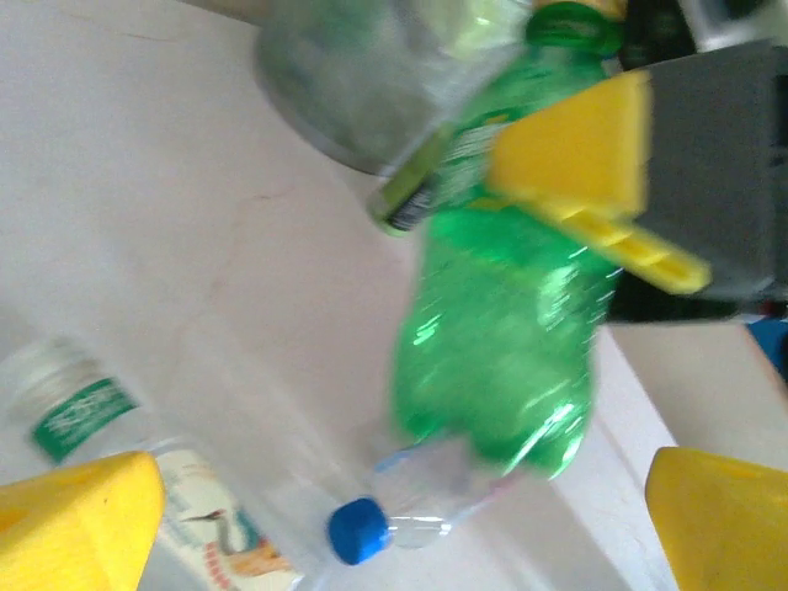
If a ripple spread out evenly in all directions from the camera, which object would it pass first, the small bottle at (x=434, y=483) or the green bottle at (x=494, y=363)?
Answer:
the green bottle
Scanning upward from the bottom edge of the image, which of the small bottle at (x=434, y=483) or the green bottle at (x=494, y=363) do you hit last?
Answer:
the green bottle
